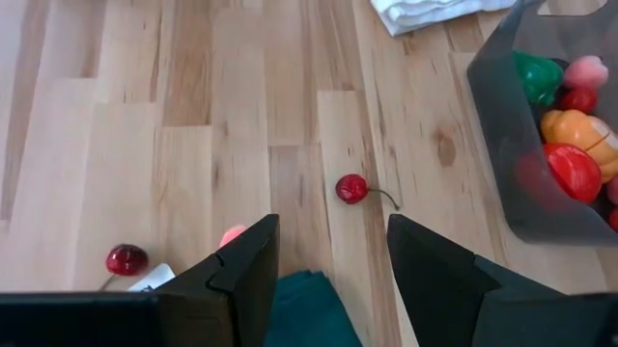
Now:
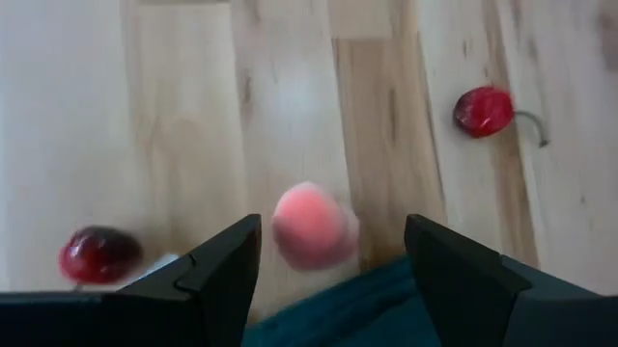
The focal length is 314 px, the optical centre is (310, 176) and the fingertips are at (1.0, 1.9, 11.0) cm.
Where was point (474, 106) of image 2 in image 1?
[345, 185]
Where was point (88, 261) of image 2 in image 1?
[120, 262]
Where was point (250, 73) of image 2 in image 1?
[219, 165]
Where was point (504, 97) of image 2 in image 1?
[361, 180]
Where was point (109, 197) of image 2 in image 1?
[133, 229]
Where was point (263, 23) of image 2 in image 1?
[229, 136]
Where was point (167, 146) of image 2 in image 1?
[169, 203]
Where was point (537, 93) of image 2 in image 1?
[396, 179]
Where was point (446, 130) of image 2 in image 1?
[333, 199]
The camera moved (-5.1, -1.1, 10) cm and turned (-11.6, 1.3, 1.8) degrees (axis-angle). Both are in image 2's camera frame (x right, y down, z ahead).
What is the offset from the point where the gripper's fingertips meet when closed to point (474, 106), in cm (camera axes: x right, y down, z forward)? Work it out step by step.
Same point in image 1: (345, 185)
Lens distortion: small
Corrected for the turn = (345, 185) rotated by (11.6, -1.3, -1.8) degrees = (338, 120)
Shift in x = 338 - 474 = -136 px
Pixels from centre = 338 - 310 = 28 px
Depth = (focal length · move right - pixels from centre · move ahead) / shift = (314 · (-5.1) - 28 · 10) / (-136) = (-1601.4 - 280) / (-136) = -1881.4 / (-136) = 13.8 cm
Right of the camera = (x - centre x) · depth / focal length = (474 - 310) · 13.8 / 314 = 7.2 cm
Down from the camera = (y - centre y) · depth / focal length = (106 - 176) · 13.8 / 314 = -3.1 cm
Offset = (right, down, depth) - fingertips = (7.2, -3.1, 13.8) - (1.0, 1.9, 11.0) = (6.2, -5.0, 2.8) cm
Would the fingertips close on that exact spot? no
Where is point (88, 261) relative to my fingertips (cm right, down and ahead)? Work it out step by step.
Same point in image 1: (120, 262)
Lens distortion: small
Corrected for the turn = (120, 262) rotated by (11.6, -1.3, -1.8) degrees = (119, 203)
Shift in y = 203 - 261 = -58 px
Pixels from centre = 203 - 176 = 27 px
Depth = (focal length · move down - pixels from centre · move ahead) / shift = (314 · (-1.1) - 27 · 10) / (-58) = (-345.4 - 270) / (-58) = -615.4 / (-58) = 10.6 cm
Right of the camera = (x - centre x) · depth / focal length = (88 - 310) · 10.6 / 314 = -7.5 cm
Down from the camera = (y - centre y) · depth / focal length = (261 - 176) · 10.6 / 314 = 2.9 cm
Offset = (right, down, depth) - fingertips = (-7.5, 2.9, 10.6) - (1.0, 1.9, 11.0) = (-8.5, 1.0, -0.4) cm
Would the fingertips close on that exact spot? no
